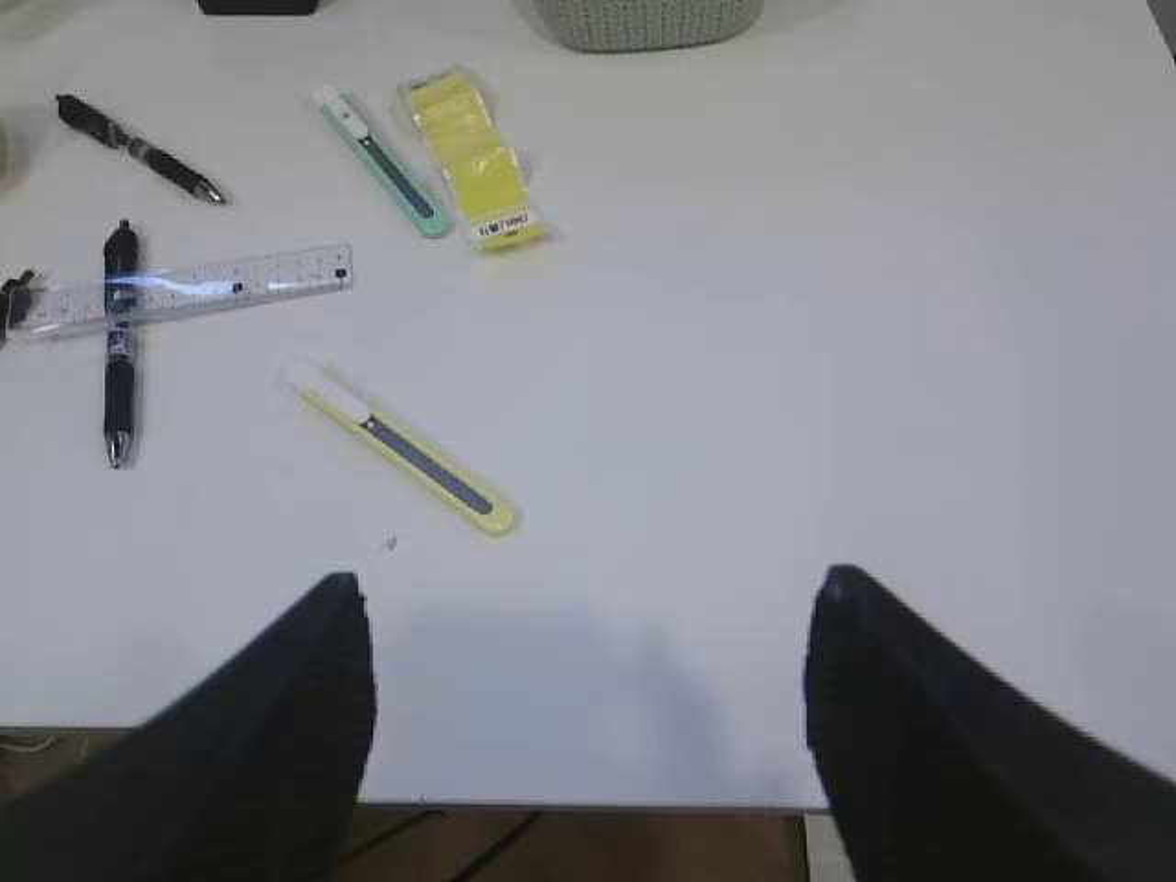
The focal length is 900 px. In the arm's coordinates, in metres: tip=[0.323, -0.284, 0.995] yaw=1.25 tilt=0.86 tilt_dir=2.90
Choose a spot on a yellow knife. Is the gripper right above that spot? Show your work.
Yellow knife: at (399, 449)
Going straight down, the gripper lands at: (629, 740)
Error right in the picture ≈ -0.095 m
Error up in the picture ≈ 0.120 m
Picture right, in the arm's axes = (cos(yaw), sin(yaw)) = (cos(1.25), sin(1.25)) = (0.315, 0.949)
Picture up, in the arm's axes = (-sin(yaw), cos(yaw)) = (-0.949, 0.315)
Move = error right × picture right + error up × picture up = -0.095 × (0.315, 0.949) + 0.120 × (-0.949, 0.315) = (-0.144, -0.052) m
Target = tip + move = (0.323, -0.284) + (-0.144, -0.052) = (0.179, -0.336) m
Distance to move = √((-0.144)² + (-0.052)²) = 0.153 m
Lined up (within 0.02 m)? 0.153 ≥ 0.02, so no
